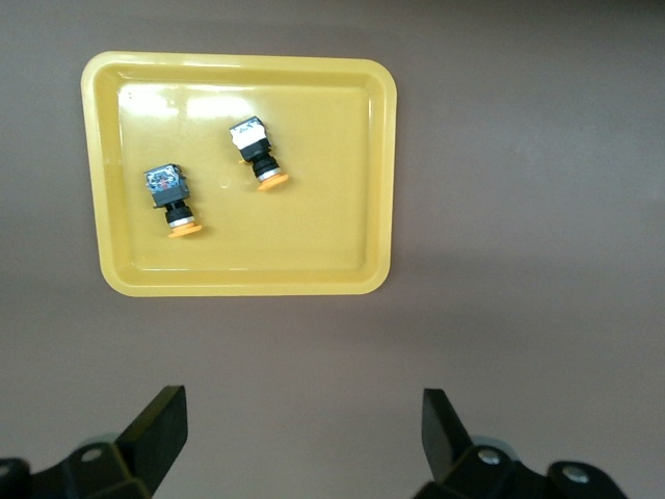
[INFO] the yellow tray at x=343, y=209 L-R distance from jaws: 0.024 m to the right
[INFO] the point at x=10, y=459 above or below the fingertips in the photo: below
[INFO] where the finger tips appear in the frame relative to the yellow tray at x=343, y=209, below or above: below
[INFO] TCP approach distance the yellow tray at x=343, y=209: 0.336 m
